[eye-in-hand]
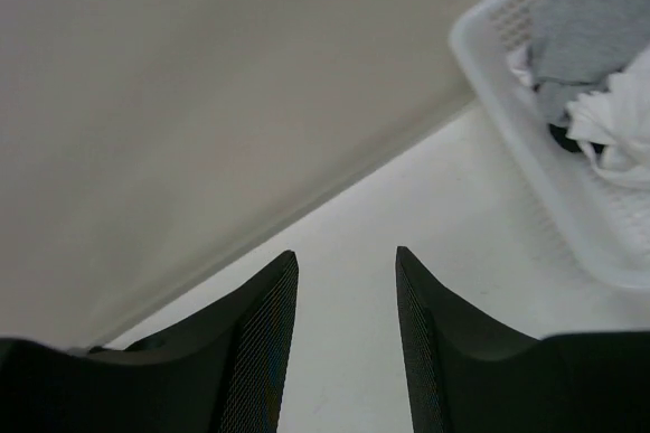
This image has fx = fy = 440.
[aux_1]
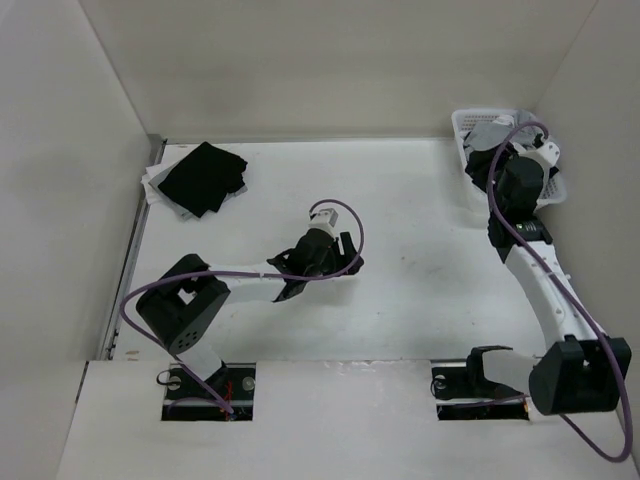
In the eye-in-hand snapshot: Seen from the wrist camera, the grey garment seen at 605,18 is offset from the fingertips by 23.8 cm to the right.
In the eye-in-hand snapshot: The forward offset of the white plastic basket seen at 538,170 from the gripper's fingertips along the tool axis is 15.6 cm.
